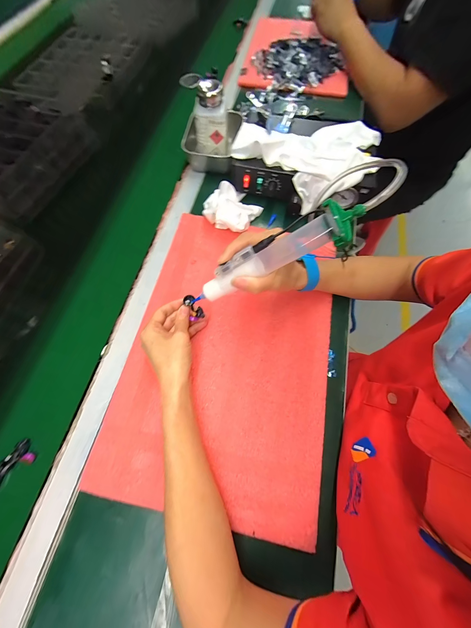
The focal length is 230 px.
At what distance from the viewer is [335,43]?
1.867ft

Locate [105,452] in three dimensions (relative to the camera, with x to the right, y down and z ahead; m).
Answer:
(-0.154, 0.163, 0.276)

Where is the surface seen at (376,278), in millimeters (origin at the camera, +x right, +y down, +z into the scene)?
(206, -52, 340)

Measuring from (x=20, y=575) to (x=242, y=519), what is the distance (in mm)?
235

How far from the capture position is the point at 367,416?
0.876ft

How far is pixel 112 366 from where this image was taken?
32.6 centimetres

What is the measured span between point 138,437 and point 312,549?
0.228m

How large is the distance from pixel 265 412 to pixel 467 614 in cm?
19.5

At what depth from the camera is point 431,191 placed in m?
0.782

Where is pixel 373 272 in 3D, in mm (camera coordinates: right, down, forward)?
(199, -60, 337)

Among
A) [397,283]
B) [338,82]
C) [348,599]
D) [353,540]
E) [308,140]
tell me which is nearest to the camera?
[348,599]

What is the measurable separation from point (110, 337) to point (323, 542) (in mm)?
364

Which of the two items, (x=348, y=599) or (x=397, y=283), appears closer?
(x=348, y=599)

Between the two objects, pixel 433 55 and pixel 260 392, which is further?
pixel 433 55

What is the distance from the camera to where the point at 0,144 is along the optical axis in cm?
39.6

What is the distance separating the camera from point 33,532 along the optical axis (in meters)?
0.254

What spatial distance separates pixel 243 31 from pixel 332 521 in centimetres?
114.0

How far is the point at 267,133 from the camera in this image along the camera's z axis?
42.1 cm

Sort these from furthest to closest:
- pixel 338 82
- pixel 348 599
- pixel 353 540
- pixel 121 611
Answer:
pixel 338 82, pixel 121 611, pixel 353 540, pixel 348 599

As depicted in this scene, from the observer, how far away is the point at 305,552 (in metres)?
0.250

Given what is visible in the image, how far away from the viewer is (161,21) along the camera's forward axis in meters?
0.837
